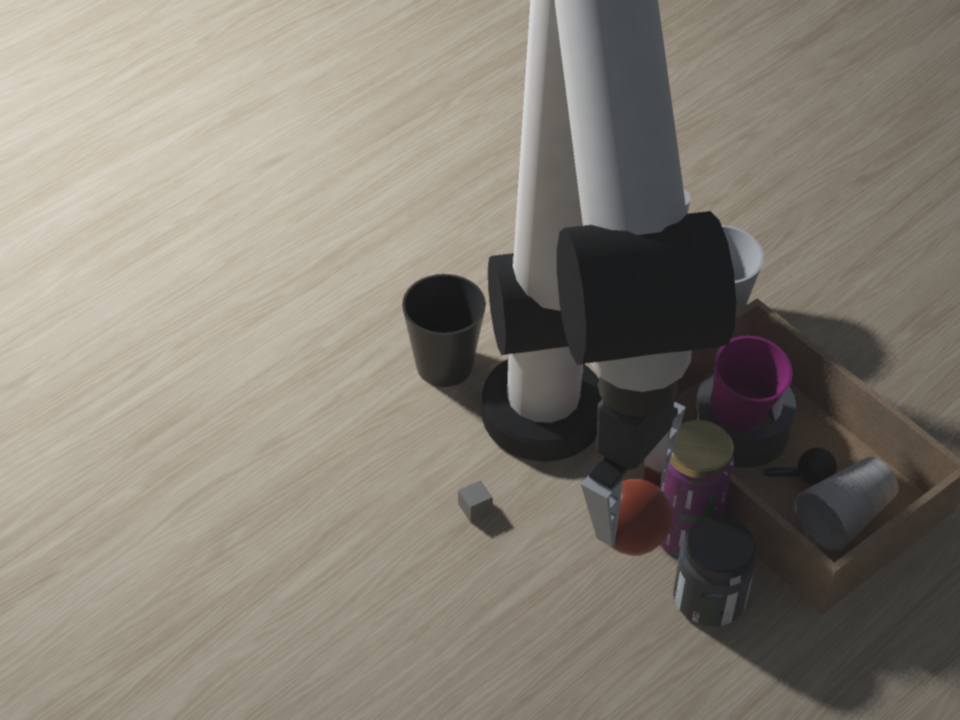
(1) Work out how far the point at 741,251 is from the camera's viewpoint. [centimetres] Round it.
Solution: 188 centimetres
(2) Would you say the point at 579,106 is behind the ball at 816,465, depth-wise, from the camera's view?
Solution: No
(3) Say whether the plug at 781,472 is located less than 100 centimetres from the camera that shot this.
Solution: No
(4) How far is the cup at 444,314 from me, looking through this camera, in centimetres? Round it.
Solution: 186 centimetres
